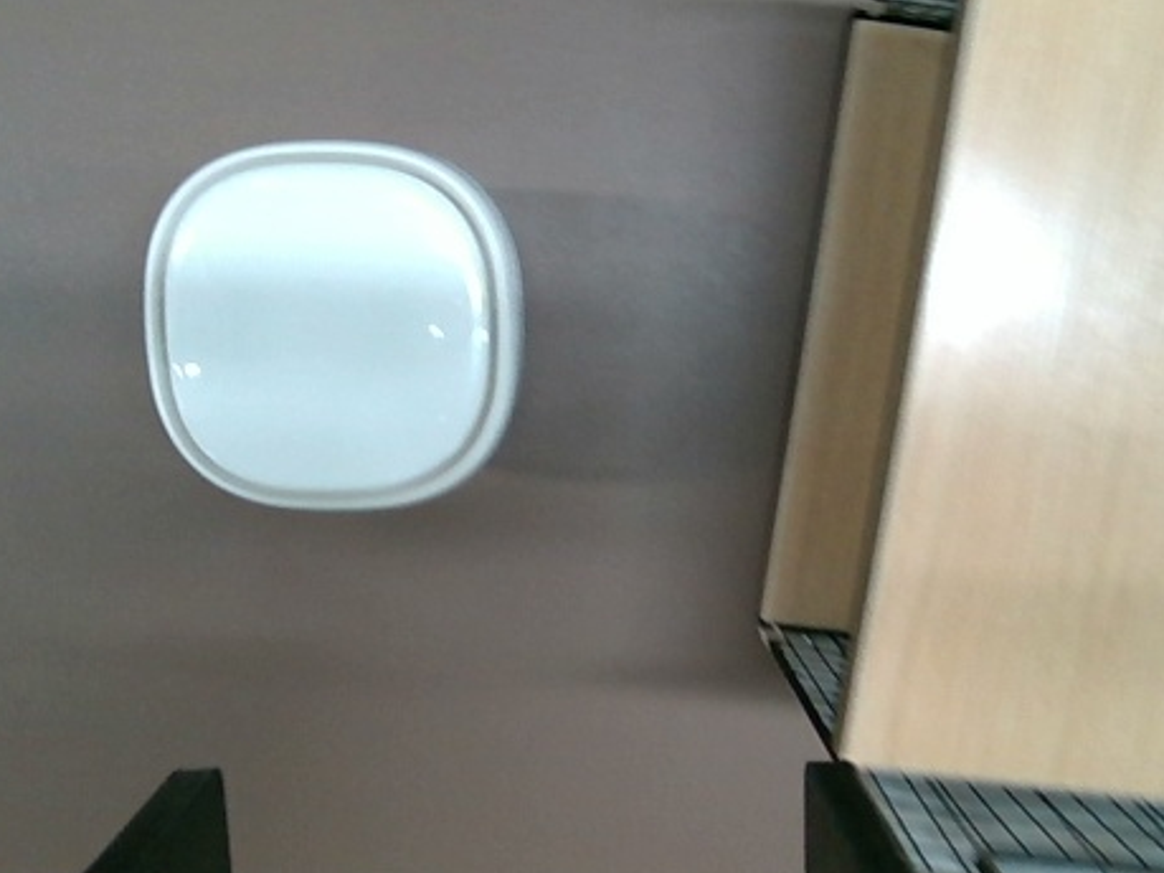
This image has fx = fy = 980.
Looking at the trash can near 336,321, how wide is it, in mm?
134 millimeters, roughly.
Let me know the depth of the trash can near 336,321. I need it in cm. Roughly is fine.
Somewhere near 34 centimeters.
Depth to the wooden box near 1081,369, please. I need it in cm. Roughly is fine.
I'd say 32 centimeters.
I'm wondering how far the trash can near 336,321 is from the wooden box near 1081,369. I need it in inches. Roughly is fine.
roughly 10 inches
